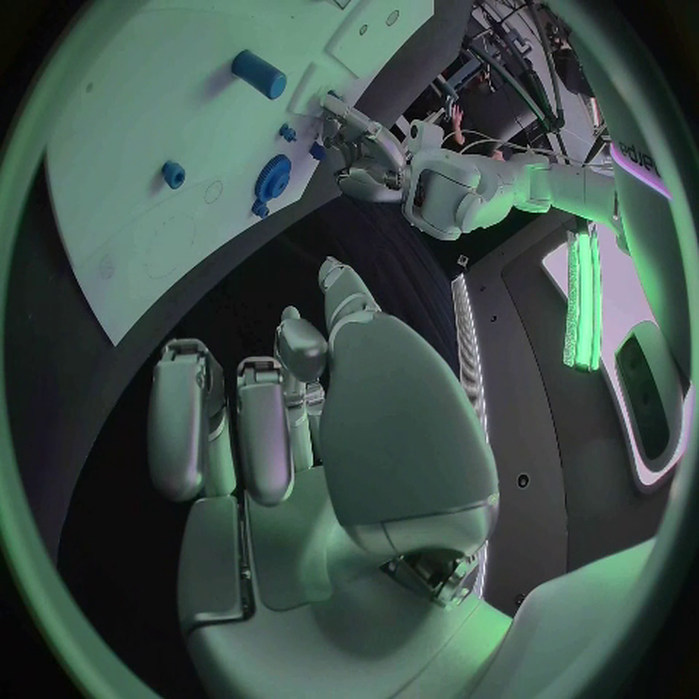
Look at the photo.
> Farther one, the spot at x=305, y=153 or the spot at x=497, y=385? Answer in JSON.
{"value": "spot at x=497, y=385"}
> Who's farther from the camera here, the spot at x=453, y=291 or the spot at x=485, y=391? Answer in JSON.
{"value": "spot at x=453, y=291"}
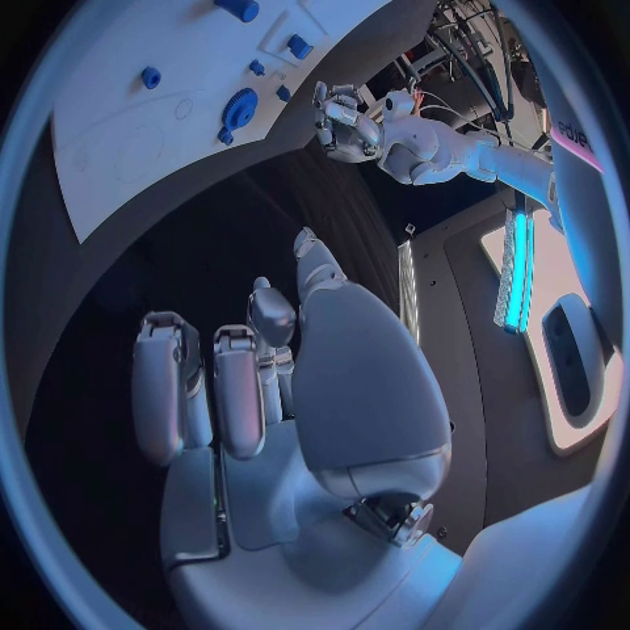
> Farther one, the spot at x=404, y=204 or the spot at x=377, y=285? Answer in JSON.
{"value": "spot at x=404, y=204"}
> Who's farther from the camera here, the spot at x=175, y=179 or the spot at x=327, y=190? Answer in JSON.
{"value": "spot at x=327, y=190"}
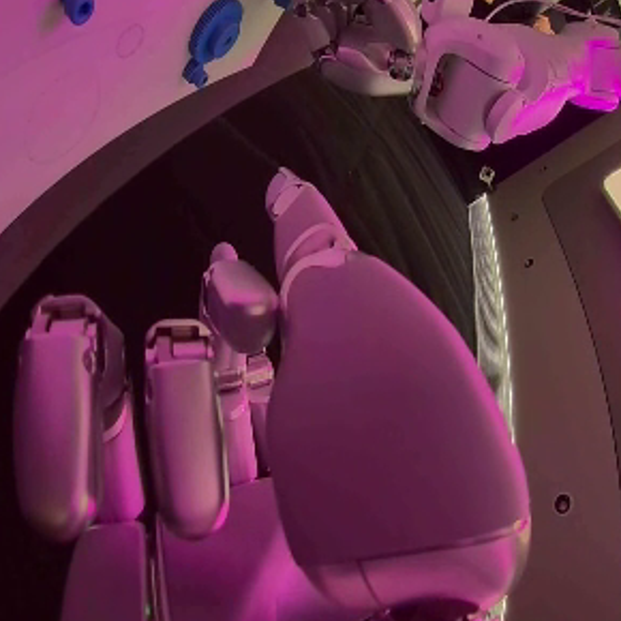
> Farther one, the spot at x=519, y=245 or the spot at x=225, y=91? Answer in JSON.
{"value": "spot at x=519, y=245"}
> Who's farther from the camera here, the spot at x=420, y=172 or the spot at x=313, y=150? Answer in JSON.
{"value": "spot at x=420, y=172"}
